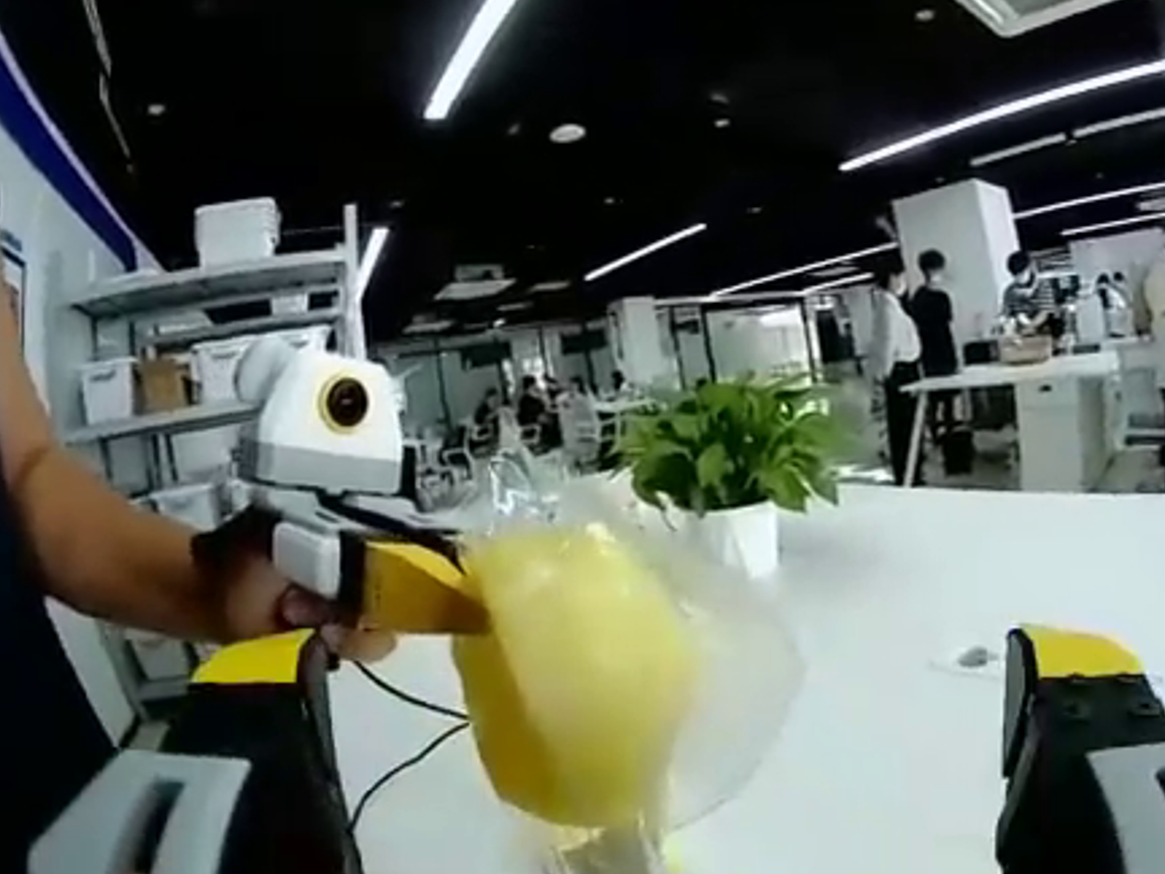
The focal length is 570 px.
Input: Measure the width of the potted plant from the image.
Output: 0.263 meters
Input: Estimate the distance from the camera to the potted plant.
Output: 0.850 meters
